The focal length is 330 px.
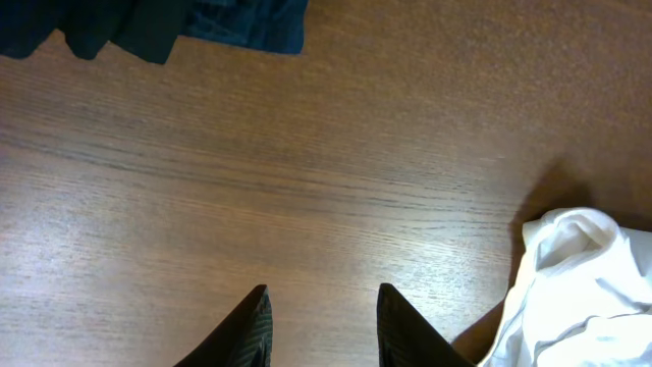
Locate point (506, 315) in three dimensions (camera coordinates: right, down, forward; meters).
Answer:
(0.160, 0.117, 0.293)

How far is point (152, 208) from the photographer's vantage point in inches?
8.65

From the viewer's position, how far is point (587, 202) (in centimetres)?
25.8

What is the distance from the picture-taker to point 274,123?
0.21 meters

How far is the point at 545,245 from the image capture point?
26.3 centimetres

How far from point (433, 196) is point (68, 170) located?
9.51 inches

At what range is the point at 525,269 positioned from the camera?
10.75 inches

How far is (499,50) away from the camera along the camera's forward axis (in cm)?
20.5

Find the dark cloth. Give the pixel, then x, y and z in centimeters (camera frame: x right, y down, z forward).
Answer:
[153,24], at (-7.6, -6.9, 14.3)

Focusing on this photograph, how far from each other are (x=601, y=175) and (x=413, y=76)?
0.17 meters

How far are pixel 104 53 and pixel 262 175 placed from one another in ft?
0.37

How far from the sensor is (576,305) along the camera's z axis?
28.7 cm

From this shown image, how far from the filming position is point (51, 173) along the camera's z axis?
0.20 m

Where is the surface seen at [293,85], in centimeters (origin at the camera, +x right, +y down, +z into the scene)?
(-2.0, -6.0, 20.0)

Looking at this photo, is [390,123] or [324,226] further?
[324,226]

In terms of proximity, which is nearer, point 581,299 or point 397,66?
point 397,66

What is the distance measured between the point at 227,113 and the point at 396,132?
108 millimetres

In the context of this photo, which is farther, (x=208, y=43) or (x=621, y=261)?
(x=621, y=261)
